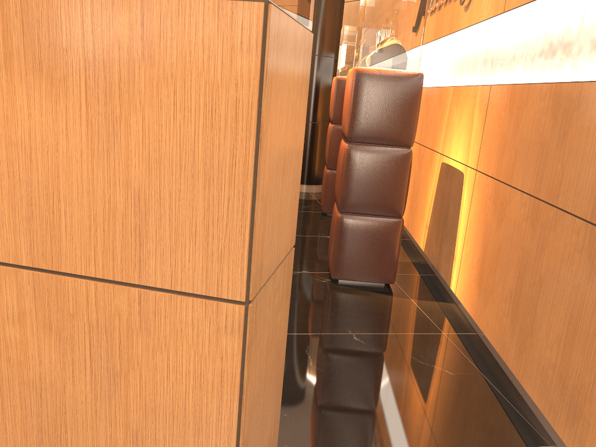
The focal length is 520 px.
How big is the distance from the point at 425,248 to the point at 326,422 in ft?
7.88

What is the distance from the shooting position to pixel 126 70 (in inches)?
34.7

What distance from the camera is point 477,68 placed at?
3367 millimetres

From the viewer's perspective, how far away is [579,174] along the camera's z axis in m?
2.02

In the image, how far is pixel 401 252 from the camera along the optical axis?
4.60m

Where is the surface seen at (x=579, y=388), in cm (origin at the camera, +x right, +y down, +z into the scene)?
(104, 61, 190)

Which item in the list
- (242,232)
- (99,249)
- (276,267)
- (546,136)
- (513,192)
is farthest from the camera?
(513,192)

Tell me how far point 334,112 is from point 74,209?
15.4ft

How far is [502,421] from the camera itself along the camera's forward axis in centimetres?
225

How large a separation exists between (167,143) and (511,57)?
249 cm

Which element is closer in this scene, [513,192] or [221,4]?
[221,4]

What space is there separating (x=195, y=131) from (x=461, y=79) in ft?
10.7

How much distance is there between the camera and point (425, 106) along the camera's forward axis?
15.4 feet

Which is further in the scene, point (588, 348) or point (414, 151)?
point (414, 151)

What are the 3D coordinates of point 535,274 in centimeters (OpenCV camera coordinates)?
(107, 23, 231)

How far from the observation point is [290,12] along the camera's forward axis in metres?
0.97

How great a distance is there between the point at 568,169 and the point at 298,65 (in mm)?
1513

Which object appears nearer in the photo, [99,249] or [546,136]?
[99,249]

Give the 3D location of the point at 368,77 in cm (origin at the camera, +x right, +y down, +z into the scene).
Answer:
(45, -95, 333)

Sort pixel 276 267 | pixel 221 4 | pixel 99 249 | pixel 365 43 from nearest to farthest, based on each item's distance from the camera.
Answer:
pixel 221 4, pixel 99 249, pixel 276 267, pixel 365 43

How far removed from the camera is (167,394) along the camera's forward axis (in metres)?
1.02

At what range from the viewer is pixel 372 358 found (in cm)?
269

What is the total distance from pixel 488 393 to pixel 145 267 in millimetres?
2048
